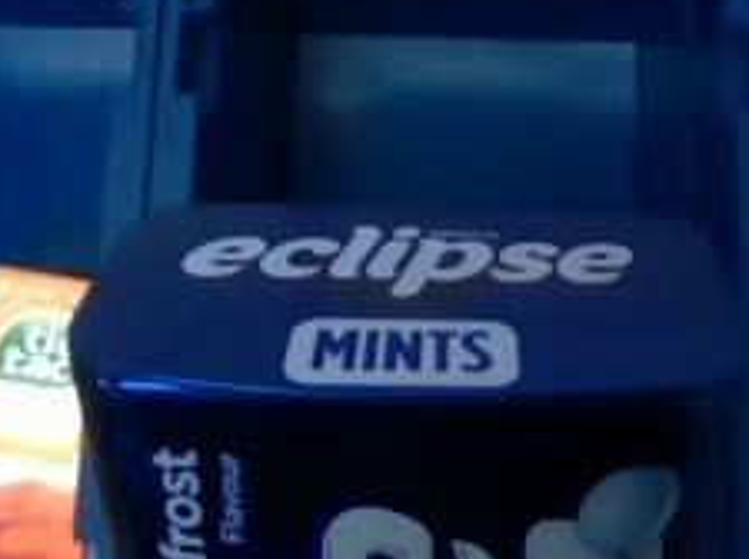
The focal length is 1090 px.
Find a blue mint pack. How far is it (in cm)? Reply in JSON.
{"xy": [404, 390], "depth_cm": 5.8}
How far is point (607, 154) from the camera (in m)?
0.251
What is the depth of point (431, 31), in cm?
25.1
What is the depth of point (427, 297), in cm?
6.5
